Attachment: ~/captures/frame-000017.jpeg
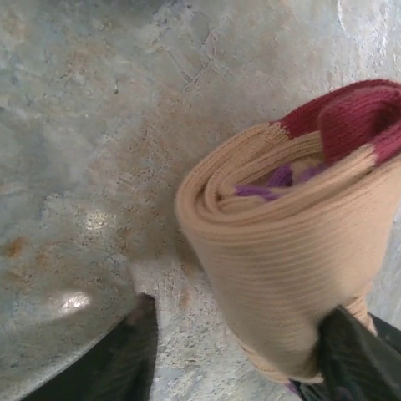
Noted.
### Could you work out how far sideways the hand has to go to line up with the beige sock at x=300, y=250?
Just about 1.4 centimetres right.

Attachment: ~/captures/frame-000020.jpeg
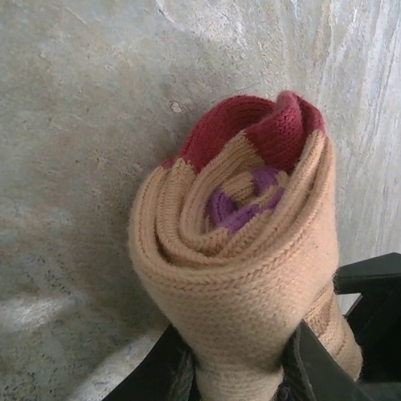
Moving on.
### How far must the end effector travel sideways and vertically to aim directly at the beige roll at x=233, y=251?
Adjust 0.1 centimetres left and 3.2 centimetres up.

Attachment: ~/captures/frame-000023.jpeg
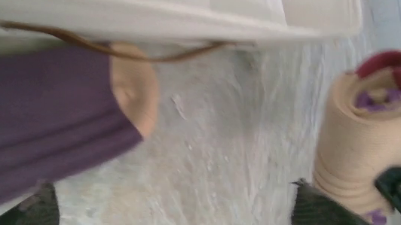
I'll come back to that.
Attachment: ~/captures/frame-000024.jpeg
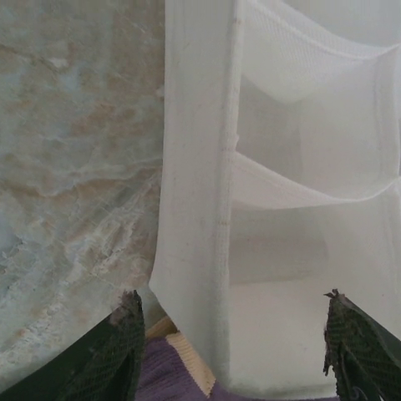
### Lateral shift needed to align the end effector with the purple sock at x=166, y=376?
3.5 centimetres left, approximately.

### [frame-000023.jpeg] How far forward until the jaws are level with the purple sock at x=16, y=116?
Roughly 7.7 centimetres ahead of the tips.

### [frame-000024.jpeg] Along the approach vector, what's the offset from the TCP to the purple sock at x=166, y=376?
Something like 3.6 centimetres.

